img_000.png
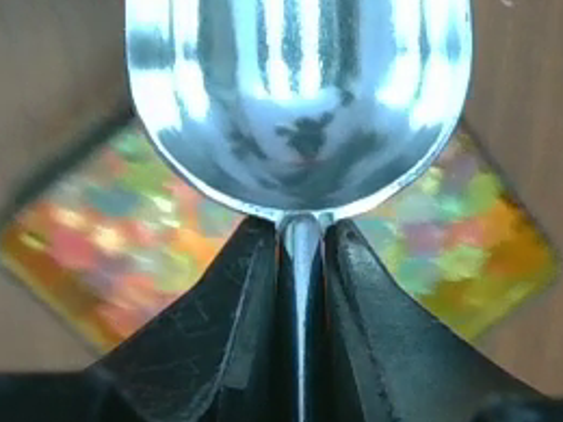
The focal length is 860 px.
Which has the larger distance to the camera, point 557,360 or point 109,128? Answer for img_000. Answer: point 557,360
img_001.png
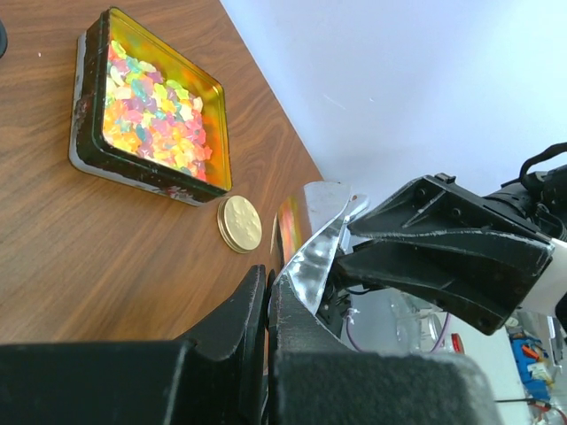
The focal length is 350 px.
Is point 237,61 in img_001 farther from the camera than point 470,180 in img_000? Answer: yes
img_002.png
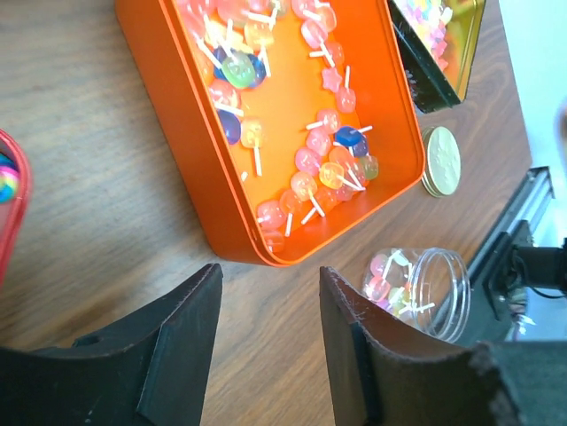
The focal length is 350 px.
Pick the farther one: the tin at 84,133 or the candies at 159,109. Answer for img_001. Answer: candies
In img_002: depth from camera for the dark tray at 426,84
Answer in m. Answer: 0.338
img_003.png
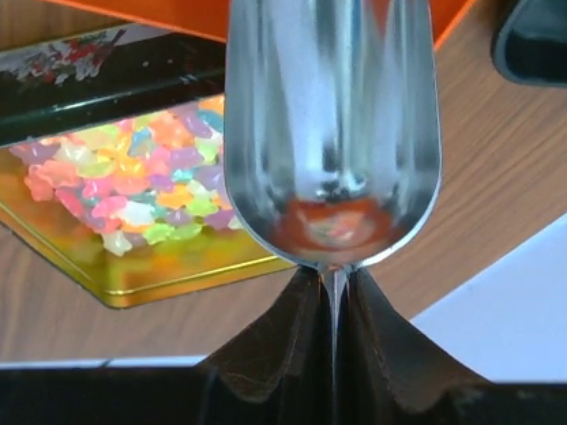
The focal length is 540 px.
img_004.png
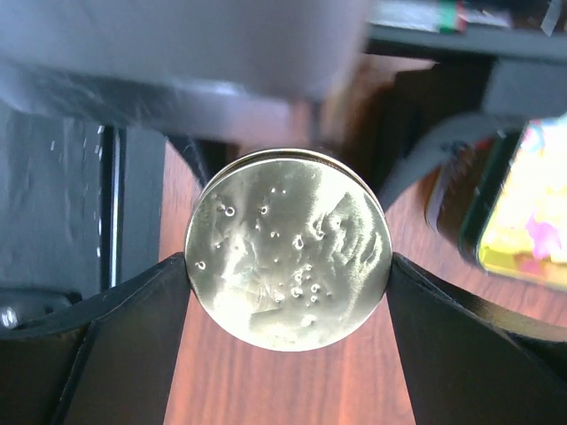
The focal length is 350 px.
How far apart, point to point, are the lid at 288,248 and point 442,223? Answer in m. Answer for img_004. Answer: 0.092
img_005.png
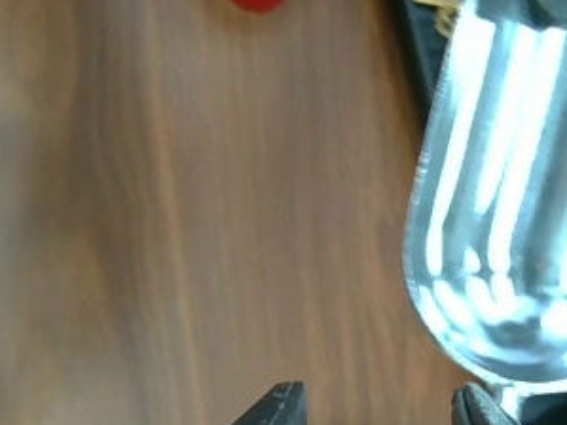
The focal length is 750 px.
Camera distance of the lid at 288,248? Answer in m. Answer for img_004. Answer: 0.133
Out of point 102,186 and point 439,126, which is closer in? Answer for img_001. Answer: point 102,186
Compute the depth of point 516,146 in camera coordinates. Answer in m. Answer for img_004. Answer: 0.136
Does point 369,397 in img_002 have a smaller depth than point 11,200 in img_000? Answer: yes
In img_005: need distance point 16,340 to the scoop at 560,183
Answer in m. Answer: 0.241
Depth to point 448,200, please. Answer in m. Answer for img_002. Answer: 0.437
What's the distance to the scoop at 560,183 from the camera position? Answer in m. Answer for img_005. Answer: 0.163
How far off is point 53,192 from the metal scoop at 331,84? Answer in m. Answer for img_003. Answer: 0.235
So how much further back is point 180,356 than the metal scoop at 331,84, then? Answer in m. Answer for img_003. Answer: 0.505
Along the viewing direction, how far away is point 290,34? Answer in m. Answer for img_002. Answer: 0.272
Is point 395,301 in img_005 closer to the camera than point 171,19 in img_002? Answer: no
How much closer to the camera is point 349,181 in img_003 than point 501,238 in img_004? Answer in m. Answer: 0.075
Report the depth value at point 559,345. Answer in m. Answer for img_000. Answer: 0.444
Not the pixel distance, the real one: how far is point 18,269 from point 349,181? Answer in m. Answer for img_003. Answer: 0.351
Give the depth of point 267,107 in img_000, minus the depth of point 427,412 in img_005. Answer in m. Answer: -0.302
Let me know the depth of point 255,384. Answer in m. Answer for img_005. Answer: 0.370
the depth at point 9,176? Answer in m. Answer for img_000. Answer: 0.360
